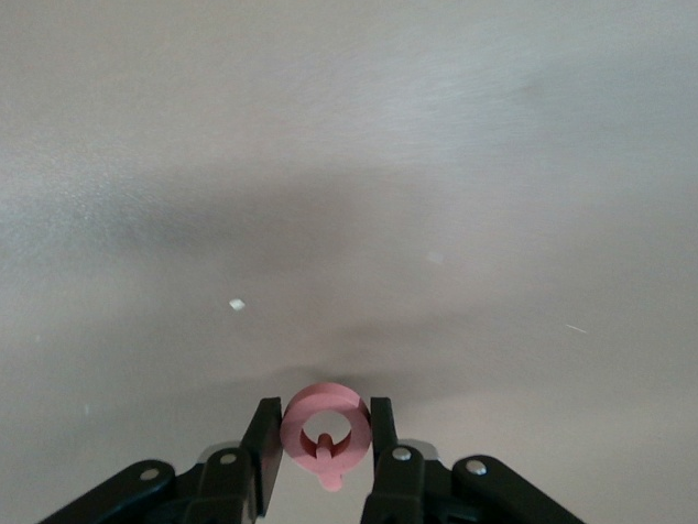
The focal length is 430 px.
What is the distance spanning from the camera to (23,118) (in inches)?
6.25

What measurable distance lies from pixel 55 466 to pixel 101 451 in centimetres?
2.2

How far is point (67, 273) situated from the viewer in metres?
0.17

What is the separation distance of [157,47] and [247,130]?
4.2 centimetres

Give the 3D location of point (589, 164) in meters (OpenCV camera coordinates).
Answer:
(0.095, -0.038, 0.166)

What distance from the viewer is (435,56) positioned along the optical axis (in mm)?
157

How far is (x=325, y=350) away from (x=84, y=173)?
11.8 cm

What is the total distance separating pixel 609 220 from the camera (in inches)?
6.75

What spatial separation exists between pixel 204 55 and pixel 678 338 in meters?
0.23

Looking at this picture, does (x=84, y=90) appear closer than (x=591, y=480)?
Yes

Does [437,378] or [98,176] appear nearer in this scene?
[98,176]

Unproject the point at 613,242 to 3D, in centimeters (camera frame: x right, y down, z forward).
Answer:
(10.9, -0.8, 17.3)

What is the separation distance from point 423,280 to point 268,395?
83 millimetres

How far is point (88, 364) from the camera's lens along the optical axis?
180 mm

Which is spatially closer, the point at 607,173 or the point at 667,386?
the point at 607,173

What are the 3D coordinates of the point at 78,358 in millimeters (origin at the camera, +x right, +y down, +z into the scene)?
(-114, 41, 179)

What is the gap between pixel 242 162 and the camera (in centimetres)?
16.4

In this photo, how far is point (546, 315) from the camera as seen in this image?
17.9 centimetres

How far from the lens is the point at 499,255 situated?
174 mm

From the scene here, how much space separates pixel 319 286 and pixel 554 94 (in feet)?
0.39

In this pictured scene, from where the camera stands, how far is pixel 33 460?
0.620 ft
